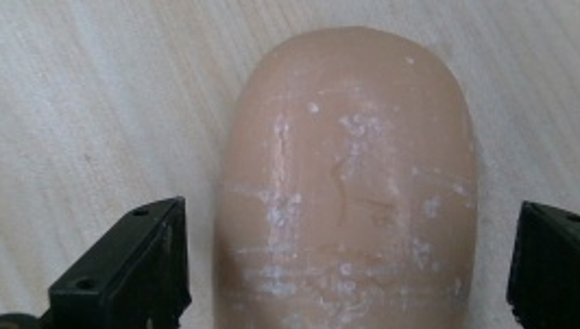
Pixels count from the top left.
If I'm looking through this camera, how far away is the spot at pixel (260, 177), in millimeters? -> Close to 101 mm.
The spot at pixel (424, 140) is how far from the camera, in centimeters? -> That's 10.2 cm.
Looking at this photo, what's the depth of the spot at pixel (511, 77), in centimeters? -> The depth is 12.6 cm.
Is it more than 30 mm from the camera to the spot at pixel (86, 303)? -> Yes
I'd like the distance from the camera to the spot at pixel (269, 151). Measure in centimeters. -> Its depth is about 10.2 cm.
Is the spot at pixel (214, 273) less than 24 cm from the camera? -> Yes
